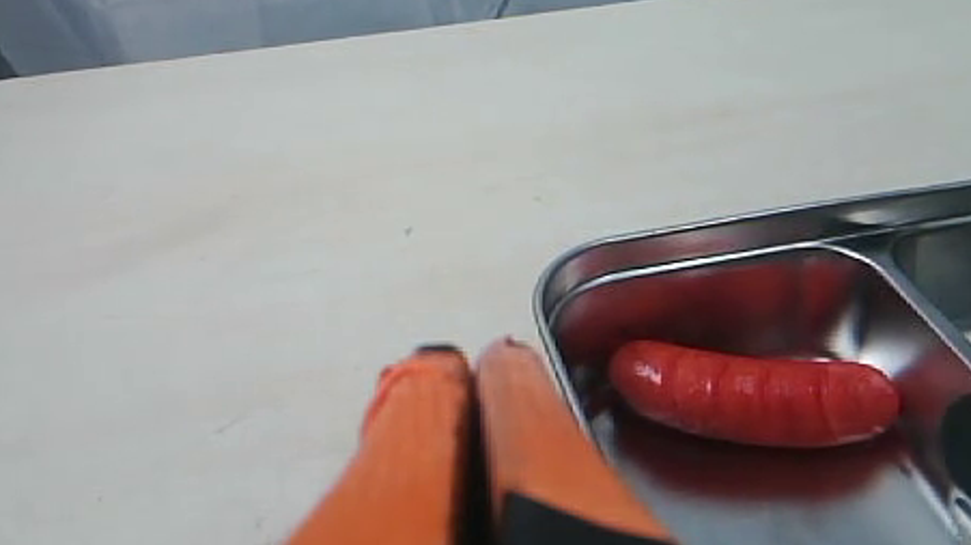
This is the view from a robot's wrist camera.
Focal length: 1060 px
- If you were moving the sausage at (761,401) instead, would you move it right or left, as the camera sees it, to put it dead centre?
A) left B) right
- A
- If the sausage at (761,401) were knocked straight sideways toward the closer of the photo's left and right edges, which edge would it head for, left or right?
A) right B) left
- A
